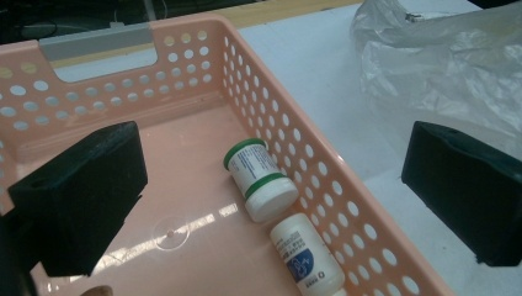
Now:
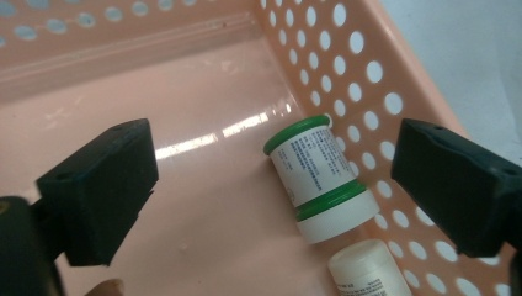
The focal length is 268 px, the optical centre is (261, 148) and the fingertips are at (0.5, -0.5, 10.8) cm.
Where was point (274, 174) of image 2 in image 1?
[234, 185]
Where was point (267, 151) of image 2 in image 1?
[225, 164]
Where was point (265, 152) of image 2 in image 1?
[225, 167]
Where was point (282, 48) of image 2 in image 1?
[237, 108]
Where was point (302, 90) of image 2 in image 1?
[251, 131]
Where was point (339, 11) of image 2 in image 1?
[255, 79]
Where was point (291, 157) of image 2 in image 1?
[238, 163]
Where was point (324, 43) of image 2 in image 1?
[254, 98]
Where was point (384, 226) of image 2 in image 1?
[305, 204]
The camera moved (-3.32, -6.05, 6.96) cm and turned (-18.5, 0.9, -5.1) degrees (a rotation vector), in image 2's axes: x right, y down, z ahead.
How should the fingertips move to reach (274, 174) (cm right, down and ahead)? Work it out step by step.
In image 1: (234, 185)
Lens distortion: small
Without the rotation = (234, 185) rotated by (18.5, -0.9, 5.1) degrees = (230, 95)
Parallax in y = 95 − 174 = -79 px
Pixels from centre = 95 − 148 = -53 px
Depth = (focal length × move down − pixels from centre × move ahead) / parallax = (268 × (-6.05) − (-53) × 6.96) / (-79) = (-1621.4 − (-368.88)) / (-79) = -1252.52 / (-79) = 15.9 cm
Right of the camera = (x − centre x) × depth / focal length = (274 − 261) × 15.9 / 268 = 0.8 cm
Down from the camera = (y − centre y) × depth / focal length = (174 − 148) × 15.9 / 268 = 1.5 cm
From the fingertips = (right, down, depth) − fingertips = (0.8, 1.5, 15.9) − (0.5, -0.5, 10.8) = (0.3, 2.0, 5.1) cm
If I closed now, would that point be between the fingertips? no
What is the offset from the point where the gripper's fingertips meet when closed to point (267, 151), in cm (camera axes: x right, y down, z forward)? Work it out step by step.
In image 1: (225, 164)
Lens distortion: small
Without the rotation = (225, 164) rotated by (18.5, -0.9, 5.1) degrees = (222, 72)
Parallax in y = 72 − 151 = -79 px
Pixels from centre = 72 − 148 = -76 px
Depth = (focal length × move down − pixels from centre × move ahead) / parallax = (268 × (-6.05) − (-76) × 6.96) / (-79) = (-1621.4 − (-528.96)) / (-79) = -1092.44 / (-79) = 13.8 cm
Right of the camera = (x − centre x) × depth / focal length = (267 − 261) × 13.8 / 268 = 0.3 cm
Down from the camera = (y − centre y) × depth / focal length = (151 − 148) × 13.8 / 268 = 0.2 cm
From the fingertips = (right, down, depth) − fingertips = (0.3, 0.2, 13.8) − (0.5, -0.5, 10.8) = (-0.2, 0.7, 3.0) cm
If I closed now, would that point be between the fingertips? no
